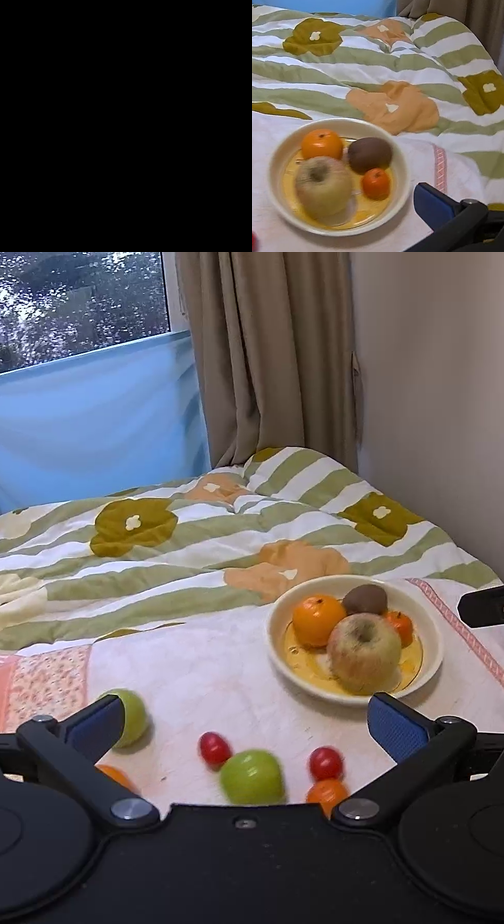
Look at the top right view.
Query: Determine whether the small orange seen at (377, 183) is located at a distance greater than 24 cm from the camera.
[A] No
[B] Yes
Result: [B] Yes
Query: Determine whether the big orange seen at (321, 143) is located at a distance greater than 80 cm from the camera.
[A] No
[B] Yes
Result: [A] No
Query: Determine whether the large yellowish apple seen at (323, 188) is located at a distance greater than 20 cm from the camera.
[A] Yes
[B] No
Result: [A] Yes
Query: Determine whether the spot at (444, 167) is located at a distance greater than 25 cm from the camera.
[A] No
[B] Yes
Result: [B] Yes
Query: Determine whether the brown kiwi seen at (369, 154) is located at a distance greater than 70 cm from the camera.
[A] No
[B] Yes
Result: [A] No
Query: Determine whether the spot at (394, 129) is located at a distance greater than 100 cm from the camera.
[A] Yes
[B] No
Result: [B] No
